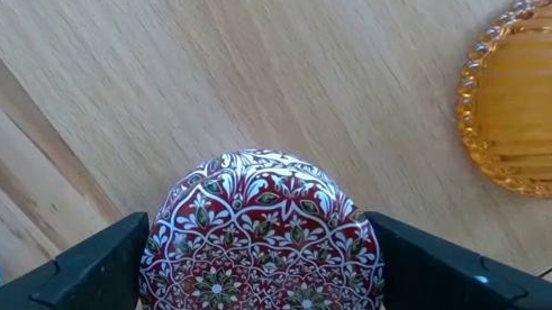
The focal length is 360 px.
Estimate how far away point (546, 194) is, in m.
0.115
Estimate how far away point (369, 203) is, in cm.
12.3
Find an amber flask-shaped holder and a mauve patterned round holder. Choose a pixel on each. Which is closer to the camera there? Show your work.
Amber flask-shaped holder: pixel (524, 94), depth ~ 10.5 cm
Mauve patterned round holder: pixel (261, 258), depth ~ 8.0 cm
Comparison: 8.0 < 10.5
Answer: mauve patterned round holder
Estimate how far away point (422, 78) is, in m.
0.116
